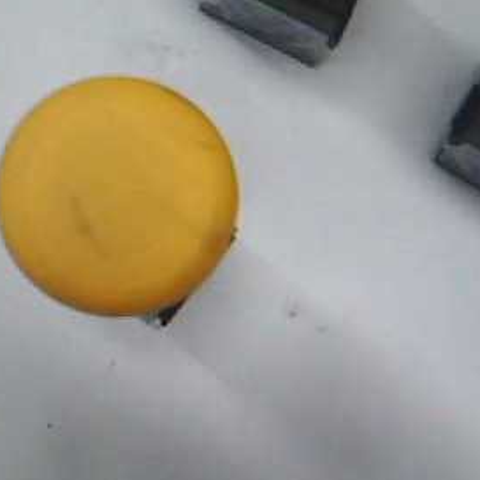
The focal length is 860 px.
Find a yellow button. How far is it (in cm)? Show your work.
Pixel: (115, 181)
Opposite edges: (117, 78), (117, 315)
Span in pixels = 315 − 78 = 237 px
Actual span ≈ 3.8 cm
Distance from the camera = focal length × actual span ÷ span in pixels = 860 × 3.8 ÷ 237 = 13.8 cm
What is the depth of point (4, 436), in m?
0.201
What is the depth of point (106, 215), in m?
0.134
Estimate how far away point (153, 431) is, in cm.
20.4
